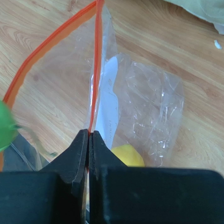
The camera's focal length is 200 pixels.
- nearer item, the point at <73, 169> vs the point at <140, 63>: point at <73, 169>
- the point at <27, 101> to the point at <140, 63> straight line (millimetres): 244
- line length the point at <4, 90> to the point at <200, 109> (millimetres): 398
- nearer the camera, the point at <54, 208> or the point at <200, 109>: point at <54, 208>
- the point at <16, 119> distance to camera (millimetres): 417
